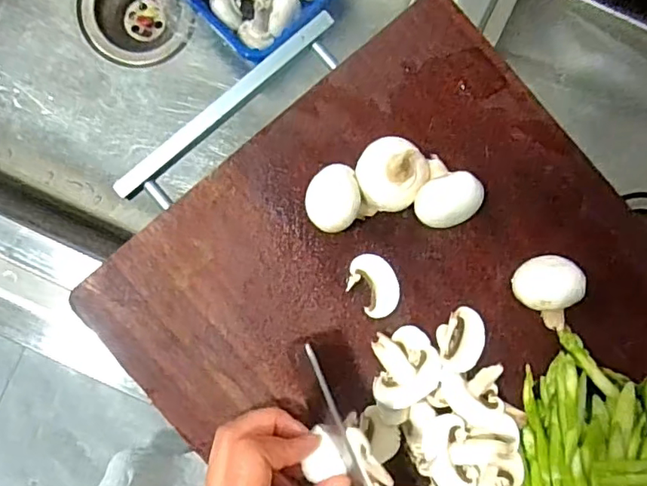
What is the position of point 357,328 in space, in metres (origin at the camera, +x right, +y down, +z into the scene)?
(0.019, 0.049, 0.318)

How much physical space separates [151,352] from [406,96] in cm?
20.6

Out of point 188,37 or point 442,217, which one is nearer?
point 442,217

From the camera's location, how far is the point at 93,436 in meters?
1.04

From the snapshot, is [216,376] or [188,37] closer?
[216,376]

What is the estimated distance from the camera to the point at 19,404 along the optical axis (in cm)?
103.9

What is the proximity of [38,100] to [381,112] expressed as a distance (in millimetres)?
372

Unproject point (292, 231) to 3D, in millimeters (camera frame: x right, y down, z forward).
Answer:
(-17, -7, 318)

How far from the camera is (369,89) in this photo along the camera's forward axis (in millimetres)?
320

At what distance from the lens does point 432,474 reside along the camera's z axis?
0.30 m

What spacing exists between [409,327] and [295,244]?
8.0 centimetres

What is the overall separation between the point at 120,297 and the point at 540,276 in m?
0.23

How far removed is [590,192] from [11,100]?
1.652 ft

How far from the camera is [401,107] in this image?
0.32 metres

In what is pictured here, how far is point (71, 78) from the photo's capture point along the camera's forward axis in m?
0.53

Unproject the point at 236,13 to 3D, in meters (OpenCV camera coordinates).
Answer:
(-0.079, -0.209, 0.508)

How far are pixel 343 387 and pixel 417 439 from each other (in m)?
0.05

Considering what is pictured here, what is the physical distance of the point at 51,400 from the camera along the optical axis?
3.416ft

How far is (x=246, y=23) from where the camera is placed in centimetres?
51.3

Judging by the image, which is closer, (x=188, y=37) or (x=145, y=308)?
(x=145, y=308)

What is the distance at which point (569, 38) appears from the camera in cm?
53.8
